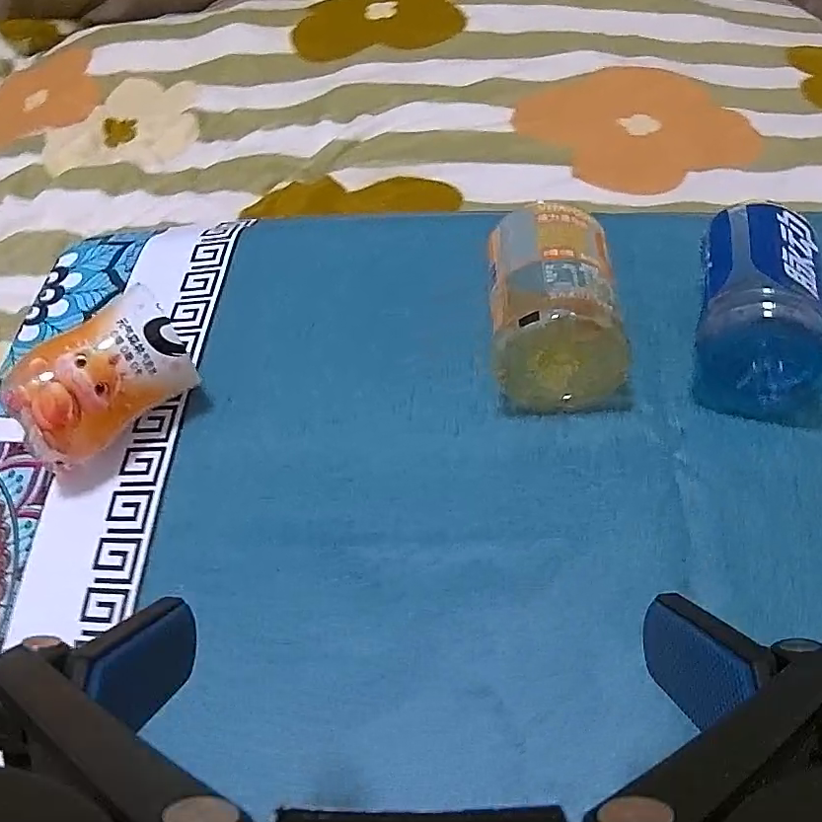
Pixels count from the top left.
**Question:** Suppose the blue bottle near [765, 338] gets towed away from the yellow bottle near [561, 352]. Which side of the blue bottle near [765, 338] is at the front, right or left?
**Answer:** right

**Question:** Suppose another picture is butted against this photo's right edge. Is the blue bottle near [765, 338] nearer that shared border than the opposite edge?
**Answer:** yes

